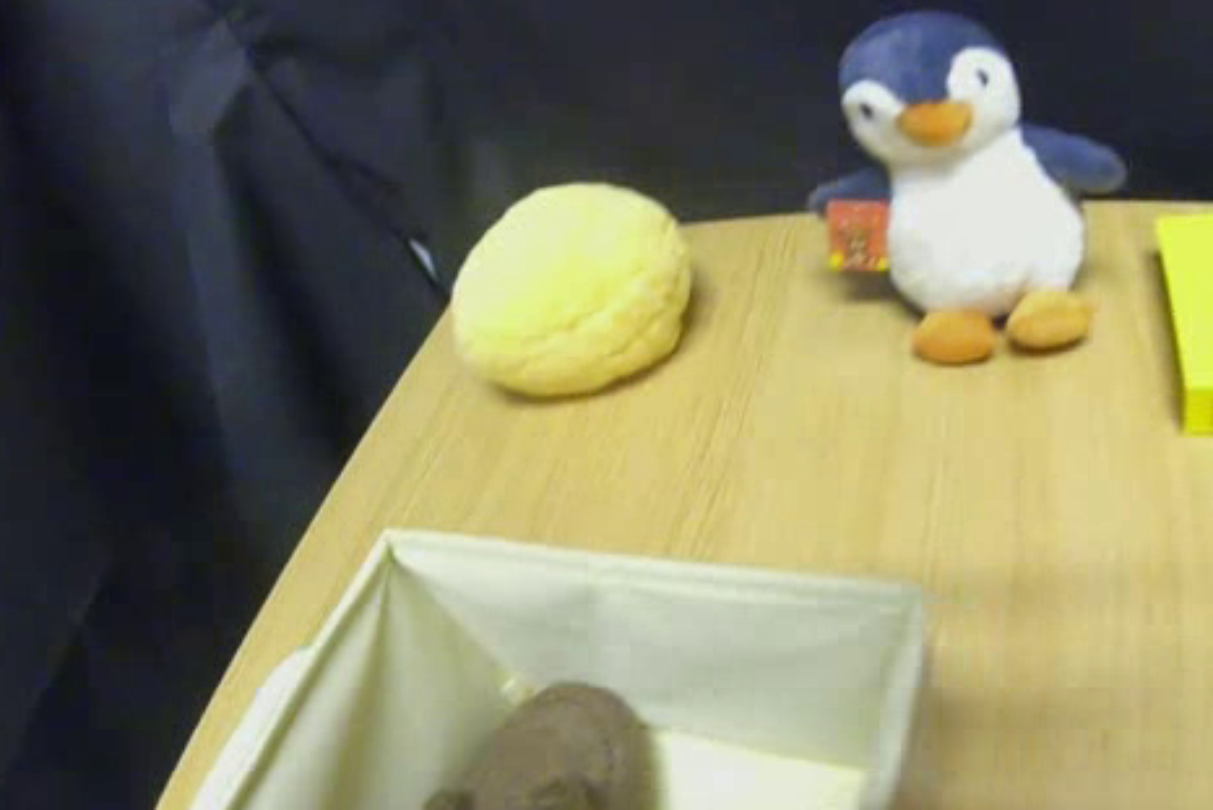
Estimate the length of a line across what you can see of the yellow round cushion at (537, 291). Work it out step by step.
True span: about 14.9 cm
Opposite edges: (454, 291), (691, 291)
Span in pixels = 691 - 454 = 237 px
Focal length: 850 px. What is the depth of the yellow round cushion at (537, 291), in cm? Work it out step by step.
Depth = focal length * true span / span in pixels = 850 * 14.9 / 237 = 53.4 cm
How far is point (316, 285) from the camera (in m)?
0.89
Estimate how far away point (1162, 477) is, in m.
0.37
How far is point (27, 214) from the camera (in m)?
0.65
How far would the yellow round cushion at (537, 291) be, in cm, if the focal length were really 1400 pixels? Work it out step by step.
Depth = focal length * true span / span in pixels = 1400 * 14.9 / 237 = 88.0 cm
